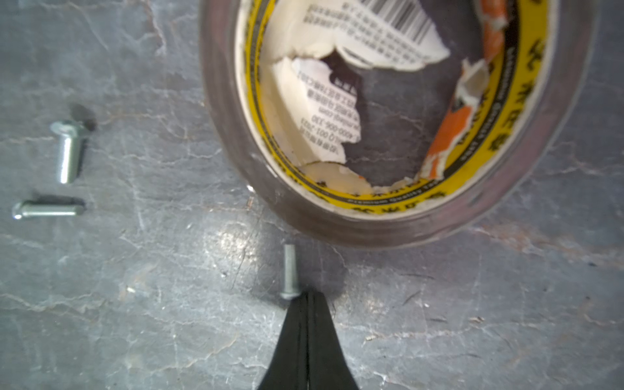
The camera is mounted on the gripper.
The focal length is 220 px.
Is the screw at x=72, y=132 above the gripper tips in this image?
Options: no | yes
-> yes
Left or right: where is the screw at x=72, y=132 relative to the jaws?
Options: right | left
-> left
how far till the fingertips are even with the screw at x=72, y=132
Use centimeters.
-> 1.6cm
